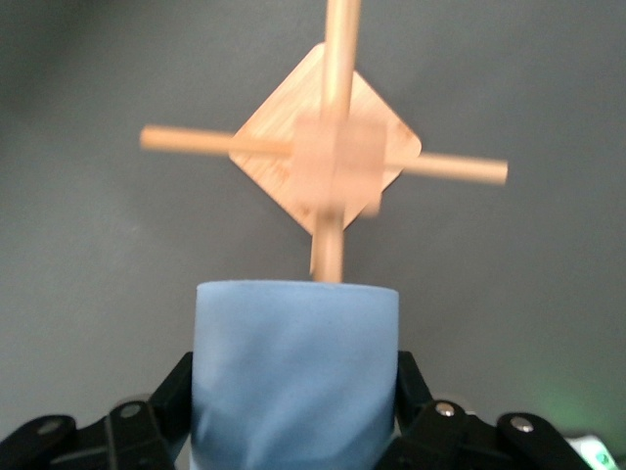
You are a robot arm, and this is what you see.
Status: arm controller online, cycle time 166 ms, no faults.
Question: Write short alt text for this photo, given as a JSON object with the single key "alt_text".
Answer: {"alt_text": "A black gripper holds a blue cup-like object near a wooden pegged stand on a grey surface."}

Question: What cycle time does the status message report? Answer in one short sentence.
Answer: The reported cycle time is 166 ms.

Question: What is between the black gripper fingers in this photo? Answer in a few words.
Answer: A blue cup-like object

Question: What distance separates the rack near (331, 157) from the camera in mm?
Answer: 99

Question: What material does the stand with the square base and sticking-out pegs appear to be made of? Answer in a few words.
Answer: Light-coloured wood

